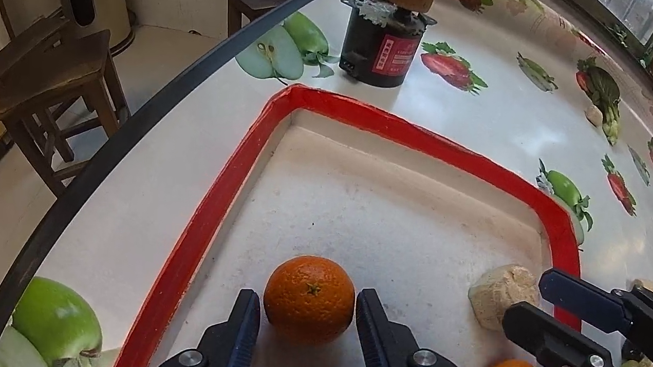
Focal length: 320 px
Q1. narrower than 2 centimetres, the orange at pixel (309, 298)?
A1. No.

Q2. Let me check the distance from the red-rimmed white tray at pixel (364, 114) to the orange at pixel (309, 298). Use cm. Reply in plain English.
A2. About 11.1 centimetres.

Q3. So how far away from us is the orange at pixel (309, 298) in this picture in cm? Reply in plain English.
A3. The depth is 10.6 centimetres.

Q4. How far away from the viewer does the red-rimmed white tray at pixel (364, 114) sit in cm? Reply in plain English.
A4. Estimated at 16.9 centimetres.

